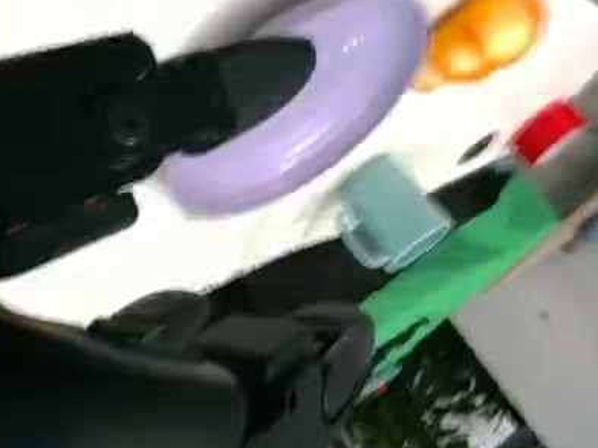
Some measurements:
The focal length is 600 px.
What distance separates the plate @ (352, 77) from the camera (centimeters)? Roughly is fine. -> 42
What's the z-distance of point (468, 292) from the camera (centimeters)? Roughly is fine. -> 130
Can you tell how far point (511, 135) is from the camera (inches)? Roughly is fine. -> 34
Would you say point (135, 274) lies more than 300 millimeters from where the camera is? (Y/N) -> Y
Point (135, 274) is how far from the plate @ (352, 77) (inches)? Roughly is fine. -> 9
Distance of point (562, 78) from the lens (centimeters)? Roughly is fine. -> 77
